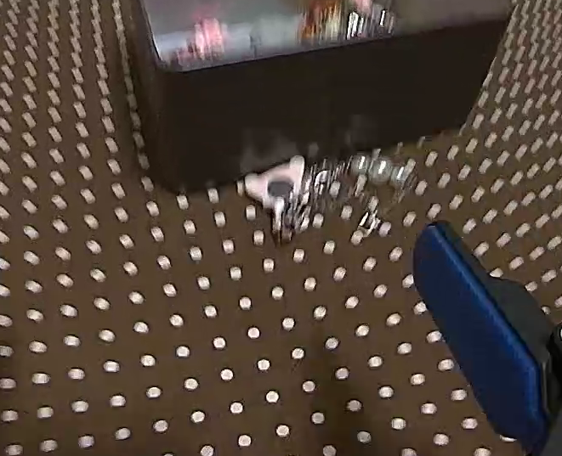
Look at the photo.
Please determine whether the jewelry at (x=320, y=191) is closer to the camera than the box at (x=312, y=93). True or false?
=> false
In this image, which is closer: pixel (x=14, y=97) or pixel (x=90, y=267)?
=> pixel (x=90, y=267)
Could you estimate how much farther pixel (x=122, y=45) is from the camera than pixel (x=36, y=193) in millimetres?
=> 50 millimeters
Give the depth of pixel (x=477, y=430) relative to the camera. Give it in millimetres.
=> 163 millimeters
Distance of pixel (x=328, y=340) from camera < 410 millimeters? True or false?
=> true
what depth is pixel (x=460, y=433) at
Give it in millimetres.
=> 162 millimeters
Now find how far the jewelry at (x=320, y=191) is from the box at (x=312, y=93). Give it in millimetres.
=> 45 millimeters
